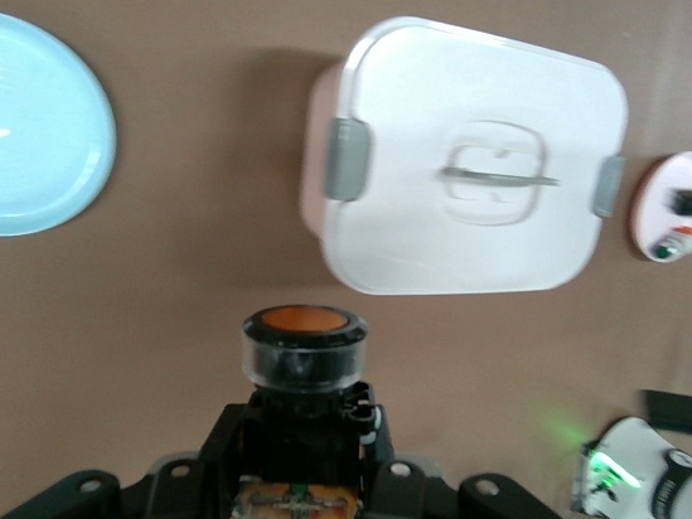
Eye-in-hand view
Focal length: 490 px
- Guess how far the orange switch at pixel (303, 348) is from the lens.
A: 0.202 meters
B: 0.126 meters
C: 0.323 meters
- B
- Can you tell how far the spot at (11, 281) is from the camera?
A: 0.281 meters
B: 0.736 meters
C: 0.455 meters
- C
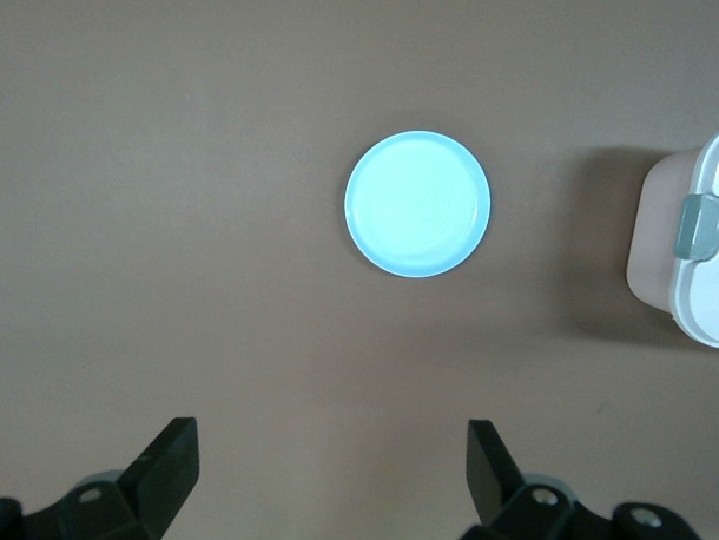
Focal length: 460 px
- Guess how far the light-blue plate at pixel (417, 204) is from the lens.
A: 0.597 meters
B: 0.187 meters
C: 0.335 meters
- A
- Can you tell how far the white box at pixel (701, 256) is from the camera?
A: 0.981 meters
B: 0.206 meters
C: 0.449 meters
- C
